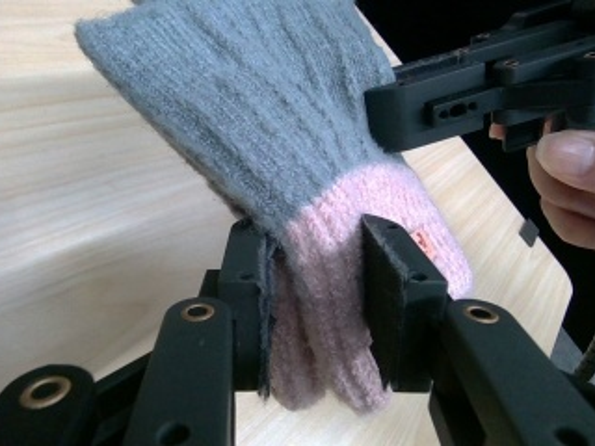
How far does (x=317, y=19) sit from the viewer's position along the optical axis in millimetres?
118

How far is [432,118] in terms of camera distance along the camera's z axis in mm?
139

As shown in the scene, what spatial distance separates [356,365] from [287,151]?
0.05 m

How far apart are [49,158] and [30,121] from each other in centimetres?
2.6

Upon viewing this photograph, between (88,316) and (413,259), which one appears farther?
(88,316)

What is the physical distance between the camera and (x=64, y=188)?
21.4 cm

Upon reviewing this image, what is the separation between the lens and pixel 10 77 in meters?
0.23

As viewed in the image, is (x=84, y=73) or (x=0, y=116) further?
(x=84, y=73)

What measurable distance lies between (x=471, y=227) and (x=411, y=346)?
0.39 meters

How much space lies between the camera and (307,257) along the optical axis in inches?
3.59

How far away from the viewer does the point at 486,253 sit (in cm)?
41.8

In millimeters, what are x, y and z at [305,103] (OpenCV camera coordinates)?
(2, -32, 109)

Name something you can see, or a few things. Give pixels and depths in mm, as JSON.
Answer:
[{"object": "glove", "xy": [276, 112], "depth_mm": 98}]

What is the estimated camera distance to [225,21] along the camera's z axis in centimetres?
9.9

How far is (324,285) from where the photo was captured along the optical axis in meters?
0.09

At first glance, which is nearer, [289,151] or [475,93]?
[289,151]

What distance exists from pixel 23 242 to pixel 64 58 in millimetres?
133

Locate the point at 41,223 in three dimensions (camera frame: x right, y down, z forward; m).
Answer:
(-0.130, 0.001, 0.199)
